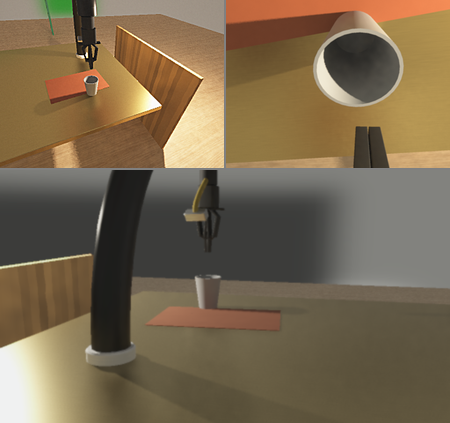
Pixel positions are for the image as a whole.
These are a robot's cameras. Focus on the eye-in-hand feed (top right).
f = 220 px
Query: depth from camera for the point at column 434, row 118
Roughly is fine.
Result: 0.34 m.
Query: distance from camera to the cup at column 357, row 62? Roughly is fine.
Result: Somewhere near 0.26 m.
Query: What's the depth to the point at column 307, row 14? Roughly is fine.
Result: 0.25 m or so.
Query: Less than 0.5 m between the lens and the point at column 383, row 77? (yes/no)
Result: yes
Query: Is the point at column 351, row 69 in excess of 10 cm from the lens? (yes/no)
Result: yes
